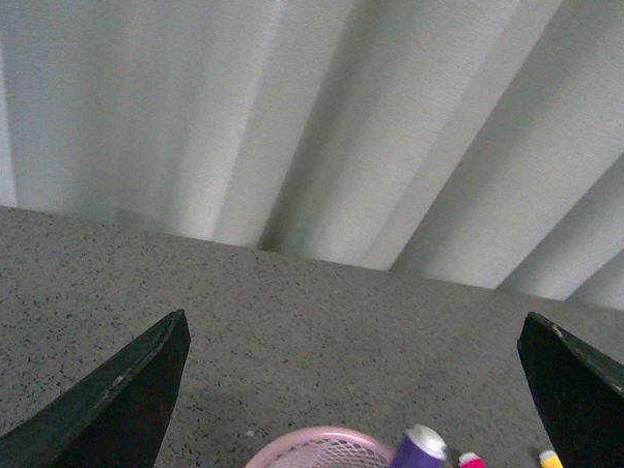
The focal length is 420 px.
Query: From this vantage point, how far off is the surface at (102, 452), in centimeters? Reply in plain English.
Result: 6.6 centimeters or so.
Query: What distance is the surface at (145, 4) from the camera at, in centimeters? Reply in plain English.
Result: Maybe 29.5 centimeters.
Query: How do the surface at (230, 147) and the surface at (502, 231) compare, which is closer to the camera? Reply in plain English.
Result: The surface at (230, 147) is in front.
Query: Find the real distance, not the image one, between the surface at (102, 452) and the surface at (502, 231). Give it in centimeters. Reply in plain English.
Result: 46.9 centimeters or so.
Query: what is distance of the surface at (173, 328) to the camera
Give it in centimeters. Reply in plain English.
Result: Estimated at 9.0 centimeters.
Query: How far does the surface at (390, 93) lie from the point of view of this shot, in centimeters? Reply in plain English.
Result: About 34.5 centimeters from the camera.
